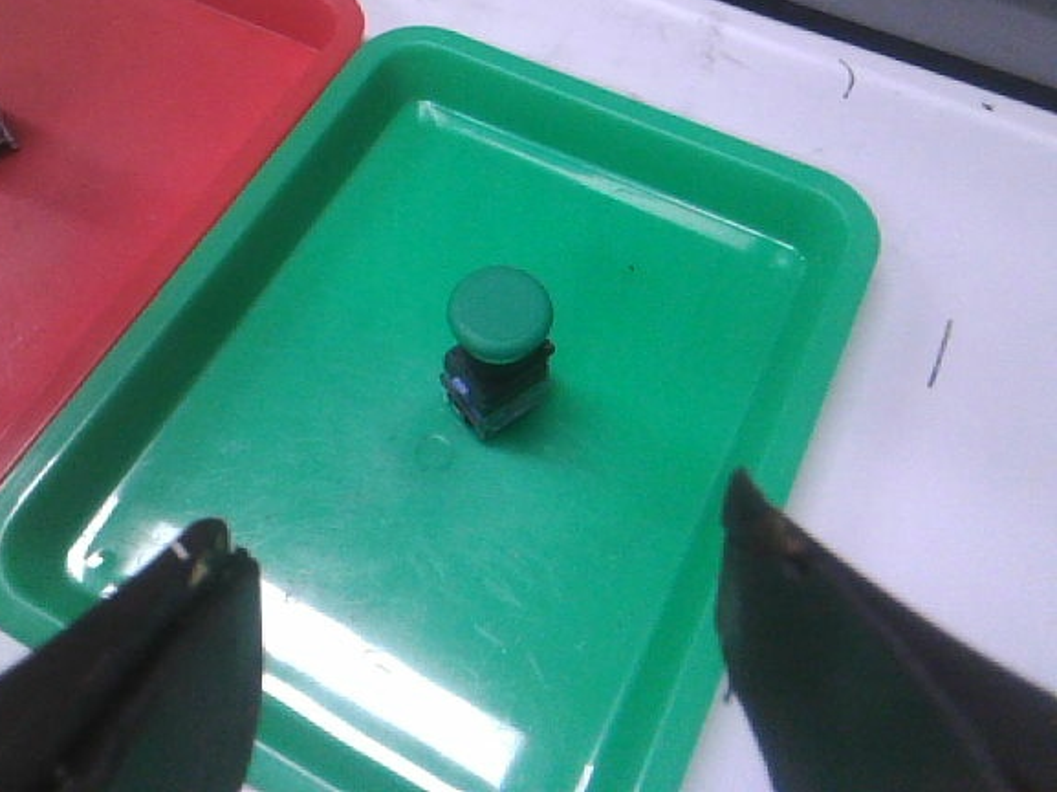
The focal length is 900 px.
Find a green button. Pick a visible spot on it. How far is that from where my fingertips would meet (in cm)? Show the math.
Where the fingertips would meet: at (488, 578), depth: about 11.7 cm
Green button: at (497, 310), depth: about 31.5 cm
Ahead = object depth - fingertip depth = 31.5 - 11.7 = 19.8 cm
Right of the fingertips: about 0.8 cm
Down from the fingertips: about -3.9 cm
Distance = sqrt(ahead^2 + right^2 + down^2) = sqrt(19.8^2 + 0.8^2 + (-3.9)^2) = 20.2 cm
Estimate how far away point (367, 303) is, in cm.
40.3
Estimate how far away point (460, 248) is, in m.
0.42
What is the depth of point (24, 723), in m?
0.07
